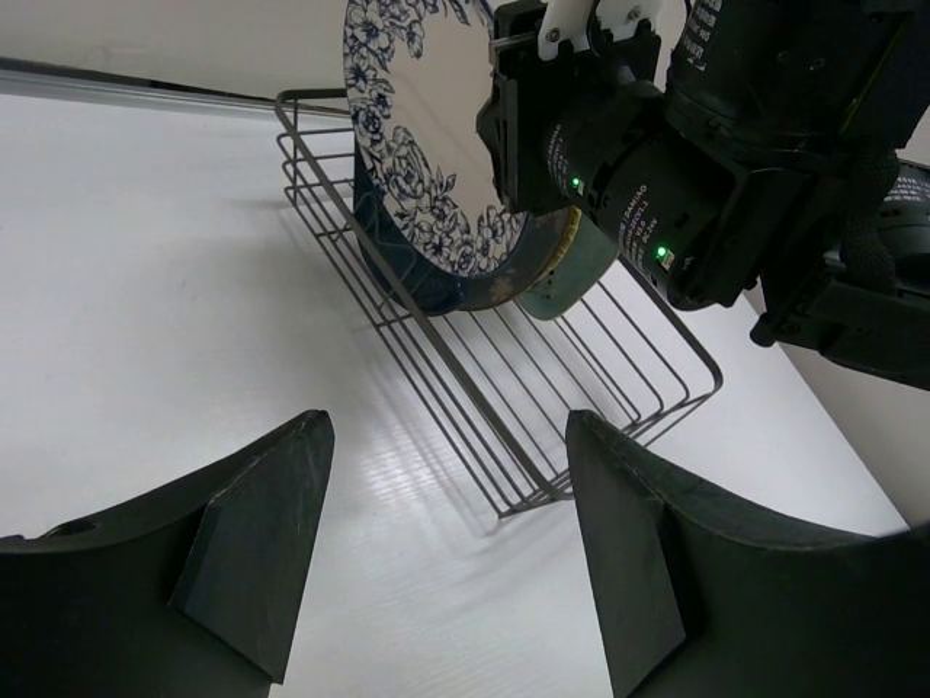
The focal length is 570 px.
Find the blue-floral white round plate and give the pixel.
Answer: (422, 131)
